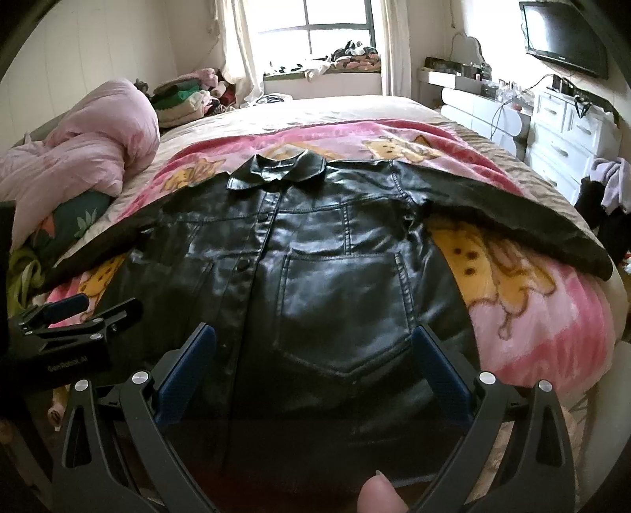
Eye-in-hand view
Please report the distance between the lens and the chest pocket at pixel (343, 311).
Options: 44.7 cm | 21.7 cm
21.7 cm
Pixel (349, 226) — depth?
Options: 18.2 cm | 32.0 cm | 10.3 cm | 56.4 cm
32.0 cm
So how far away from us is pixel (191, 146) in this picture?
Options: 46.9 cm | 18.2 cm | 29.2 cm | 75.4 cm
75.4 cm
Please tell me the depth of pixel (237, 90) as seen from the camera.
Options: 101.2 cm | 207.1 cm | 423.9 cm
207.1 cm
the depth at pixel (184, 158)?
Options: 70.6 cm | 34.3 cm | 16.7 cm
70.6 cm
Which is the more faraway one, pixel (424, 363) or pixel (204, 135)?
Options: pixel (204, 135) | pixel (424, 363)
pixel (204, 135)
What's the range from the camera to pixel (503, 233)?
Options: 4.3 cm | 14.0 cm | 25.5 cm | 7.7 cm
25.5 cm
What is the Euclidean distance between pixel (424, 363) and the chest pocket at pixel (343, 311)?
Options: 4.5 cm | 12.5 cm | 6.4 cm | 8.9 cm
12.5 cm
